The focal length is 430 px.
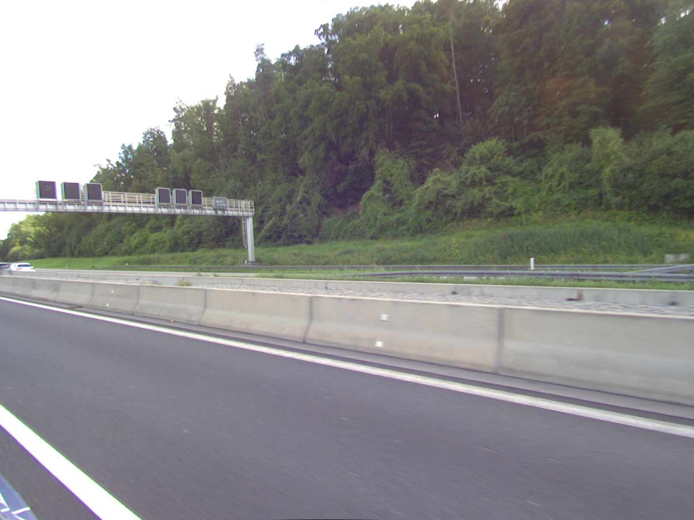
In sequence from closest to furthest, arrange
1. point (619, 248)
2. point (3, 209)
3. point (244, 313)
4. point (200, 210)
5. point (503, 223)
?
point (244, 313) → point (619, 248) → point (3, 209) → point (503, 223) → point (200, 210)

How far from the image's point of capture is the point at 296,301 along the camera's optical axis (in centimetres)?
819

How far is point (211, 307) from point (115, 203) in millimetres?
36888

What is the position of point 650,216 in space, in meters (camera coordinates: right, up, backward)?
(25.70, 3.57, -37.79)

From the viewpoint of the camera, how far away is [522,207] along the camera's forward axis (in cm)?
4408

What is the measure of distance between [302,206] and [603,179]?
123ft

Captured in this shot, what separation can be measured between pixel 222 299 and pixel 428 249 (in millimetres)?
34459

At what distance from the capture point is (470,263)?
38350mm

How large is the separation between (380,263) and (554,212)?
17.4 meters

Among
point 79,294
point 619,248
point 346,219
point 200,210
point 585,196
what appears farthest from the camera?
point 346,219

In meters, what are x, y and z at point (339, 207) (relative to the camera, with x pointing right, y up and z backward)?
(-1.13, 8.11, -68.41)

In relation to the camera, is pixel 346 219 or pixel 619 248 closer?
pixel 619 248

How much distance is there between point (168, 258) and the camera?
76245 millimetres

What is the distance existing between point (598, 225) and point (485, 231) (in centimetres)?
1004

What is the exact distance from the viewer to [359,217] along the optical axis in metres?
56.2

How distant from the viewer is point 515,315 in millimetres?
5705

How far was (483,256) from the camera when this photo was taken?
38.2 metres

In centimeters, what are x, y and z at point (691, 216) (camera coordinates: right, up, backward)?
(2850, 352, -3710)

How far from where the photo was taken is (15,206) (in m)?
35.3

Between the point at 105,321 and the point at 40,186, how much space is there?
33.4 m

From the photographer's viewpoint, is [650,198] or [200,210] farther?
[200,210]

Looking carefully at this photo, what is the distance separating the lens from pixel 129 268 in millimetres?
77700
